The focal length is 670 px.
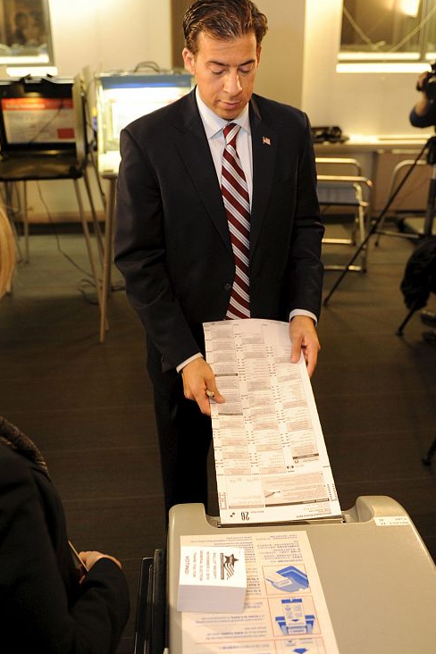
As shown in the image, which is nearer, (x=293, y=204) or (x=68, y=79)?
(x=293, y=204)

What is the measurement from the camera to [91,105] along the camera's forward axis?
4.32m

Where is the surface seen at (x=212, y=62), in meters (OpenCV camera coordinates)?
(-0.01, -0.54, 1.38)

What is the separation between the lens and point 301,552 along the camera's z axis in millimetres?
1024

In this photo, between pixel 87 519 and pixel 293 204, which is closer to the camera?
pixel 293 204

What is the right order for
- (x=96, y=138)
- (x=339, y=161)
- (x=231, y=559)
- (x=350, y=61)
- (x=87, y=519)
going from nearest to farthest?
1. (x=231, y=559)
2. (x=87, y=519)
3. (x=96, y=138)
4. (x=339, y=161)
5. (x=350, y=61)

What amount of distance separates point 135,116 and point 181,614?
2.84 meters

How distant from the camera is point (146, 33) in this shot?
193 inches

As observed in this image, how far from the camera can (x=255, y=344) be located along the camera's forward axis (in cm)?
137

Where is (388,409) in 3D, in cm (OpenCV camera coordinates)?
(75, 37, 295)

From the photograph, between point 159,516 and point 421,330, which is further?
point 421,330

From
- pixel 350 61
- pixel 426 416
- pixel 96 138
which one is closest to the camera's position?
pixel 426 416

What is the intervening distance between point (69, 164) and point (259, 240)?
241cm

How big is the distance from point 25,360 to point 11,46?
2923mm

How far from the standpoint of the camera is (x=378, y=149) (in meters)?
5.28

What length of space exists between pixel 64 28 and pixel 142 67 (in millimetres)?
614

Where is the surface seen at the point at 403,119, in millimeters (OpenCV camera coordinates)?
(1513, -1695, 5474)

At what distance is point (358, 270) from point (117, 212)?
317 centimetres

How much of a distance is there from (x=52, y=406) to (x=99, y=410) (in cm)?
22

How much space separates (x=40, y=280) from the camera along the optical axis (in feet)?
14.6

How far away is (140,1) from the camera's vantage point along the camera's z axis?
190 inches

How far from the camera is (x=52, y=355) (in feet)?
11.3

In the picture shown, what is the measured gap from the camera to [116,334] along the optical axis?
3667mm
